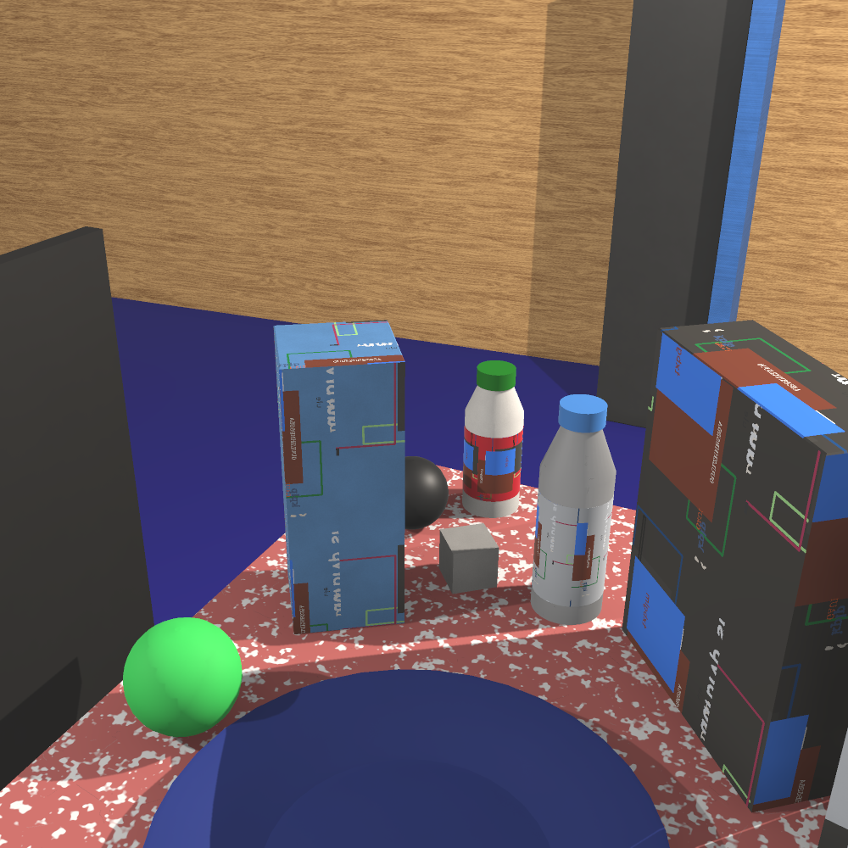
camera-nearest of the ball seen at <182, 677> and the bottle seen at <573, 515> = The ball
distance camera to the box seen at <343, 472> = 62.3 centimetres
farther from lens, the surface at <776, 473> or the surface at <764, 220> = The surface at <764, 220>
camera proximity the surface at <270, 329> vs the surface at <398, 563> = The surface at <398, 563>
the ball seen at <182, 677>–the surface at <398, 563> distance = 16.6 centimetres
